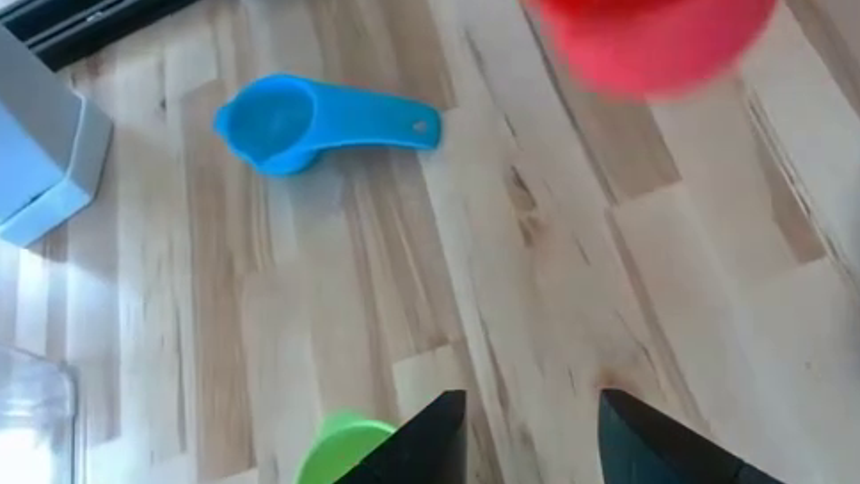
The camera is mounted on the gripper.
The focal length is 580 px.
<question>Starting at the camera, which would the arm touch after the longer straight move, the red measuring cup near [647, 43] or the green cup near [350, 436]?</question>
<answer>the green cup</answer>
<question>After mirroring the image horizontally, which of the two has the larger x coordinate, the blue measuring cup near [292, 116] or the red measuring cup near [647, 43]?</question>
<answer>the blue measuring cup</answer>
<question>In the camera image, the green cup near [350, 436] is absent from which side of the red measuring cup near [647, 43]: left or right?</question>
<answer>right</answer>
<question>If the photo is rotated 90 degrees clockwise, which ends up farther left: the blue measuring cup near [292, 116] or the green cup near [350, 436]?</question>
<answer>the green cup</answer>
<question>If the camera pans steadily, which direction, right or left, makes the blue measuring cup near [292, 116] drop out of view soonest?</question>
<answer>right</answer>
